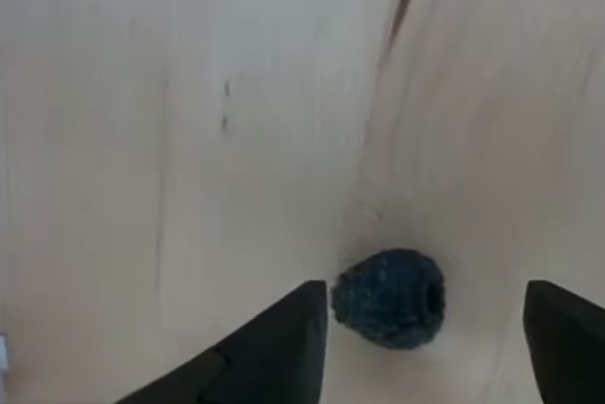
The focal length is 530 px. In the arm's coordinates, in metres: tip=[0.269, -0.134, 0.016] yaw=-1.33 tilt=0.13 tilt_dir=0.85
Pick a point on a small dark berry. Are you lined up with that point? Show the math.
Small dark berry: pixel (389, 298)
Spot straight below the gripper: (412, 286)
Offset right in the image ≈ -0.005 m
Offset up in the image ≈ -0.002 m
Image right, in the arm's axes = (cos(yaw), sin(yaw)) = (cos(-1.33), sin(-1.33)) = (0.238, -0.971)
Image up, in the arm's axes = (-sin(yaw), cos(yaw)) = (0.971, 0.238)
Move = offset right × image right + offset up × image up = -0.005 × (0.238, -0.971) + (-0.002) × (0.971, 0.238) = (-0.003, 0.004) m
Target = tip + move = (0.269, -0.134) + (-0.003, 0.004) = (0.266, -0.130) m
Distance to move = √((-0.003)² + 0.004²) = 0.005 m
Lined up (within 0.02 m)? 0.005 < 0.02, so yes
